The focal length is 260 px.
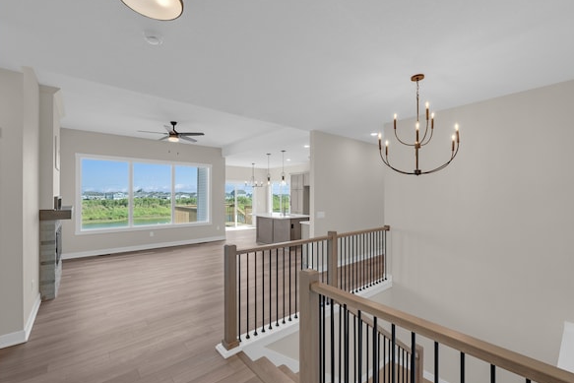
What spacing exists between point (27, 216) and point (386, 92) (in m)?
4.10

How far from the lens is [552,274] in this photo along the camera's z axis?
112 inches

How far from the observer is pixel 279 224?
7.28m

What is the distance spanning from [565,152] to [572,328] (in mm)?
1880

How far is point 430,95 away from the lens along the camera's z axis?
125 inches

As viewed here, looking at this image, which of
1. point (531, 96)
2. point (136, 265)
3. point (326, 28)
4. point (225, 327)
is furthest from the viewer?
point (136, 265)

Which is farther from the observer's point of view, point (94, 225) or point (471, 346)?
point (94, 225)

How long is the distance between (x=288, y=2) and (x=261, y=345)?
2923 millimetres

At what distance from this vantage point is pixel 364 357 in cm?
395

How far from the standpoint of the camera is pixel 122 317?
10.0 ft

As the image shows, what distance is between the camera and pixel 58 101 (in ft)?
13.1

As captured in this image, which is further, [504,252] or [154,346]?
[504,252]

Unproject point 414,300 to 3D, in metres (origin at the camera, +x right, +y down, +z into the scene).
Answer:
(2.01, 1.71, 4.02)

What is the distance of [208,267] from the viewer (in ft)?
16.7

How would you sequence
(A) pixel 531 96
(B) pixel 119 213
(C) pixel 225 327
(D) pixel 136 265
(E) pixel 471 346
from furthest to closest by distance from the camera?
(B) pixel 119 213 → (D) pixel 136 265 → (A) pixel 531 96 → (C) pixel 225 327 → (E) pixel 471 346

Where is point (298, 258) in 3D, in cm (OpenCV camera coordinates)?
(27, 149, 576)

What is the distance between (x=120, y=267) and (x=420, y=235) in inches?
214

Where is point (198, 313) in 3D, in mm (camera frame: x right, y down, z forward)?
(-1070, 1486, 3165)

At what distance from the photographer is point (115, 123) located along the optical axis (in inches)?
208

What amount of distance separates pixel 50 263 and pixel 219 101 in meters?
3.08

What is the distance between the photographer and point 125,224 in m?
6.47

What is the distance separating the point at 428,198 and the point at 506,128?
126 cm
